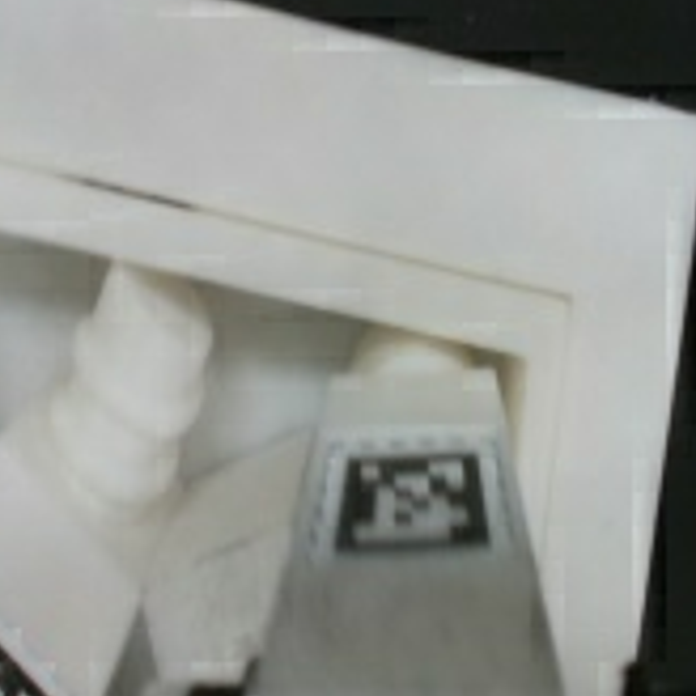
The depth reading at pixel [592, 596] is 127 millimeters.
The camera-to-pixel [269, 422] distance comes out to 155 millimeters.
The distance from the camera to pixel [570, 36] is 140 millimeters.
